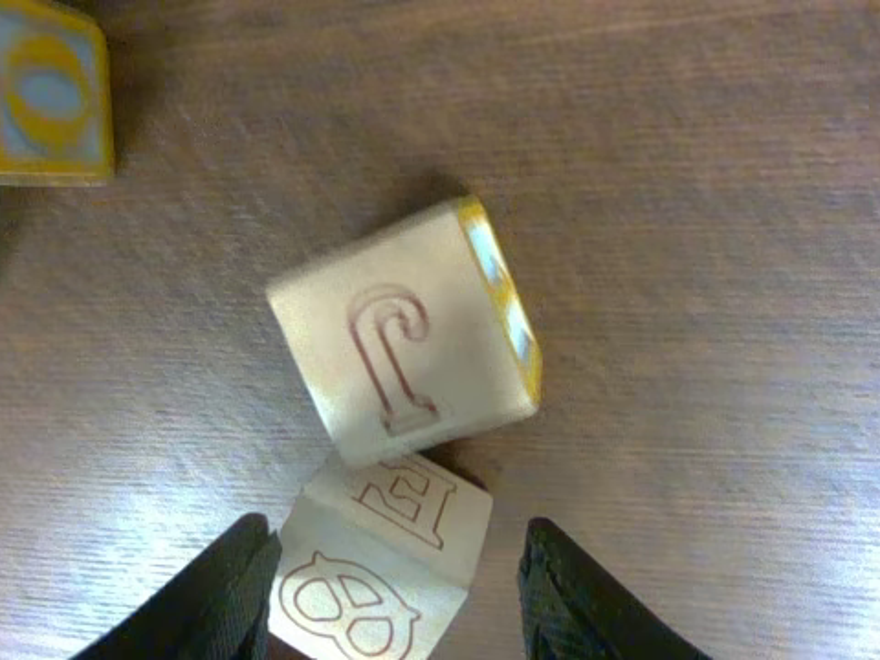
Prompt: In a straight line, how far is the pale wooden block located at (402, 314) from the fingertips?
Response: ~1.5 inches

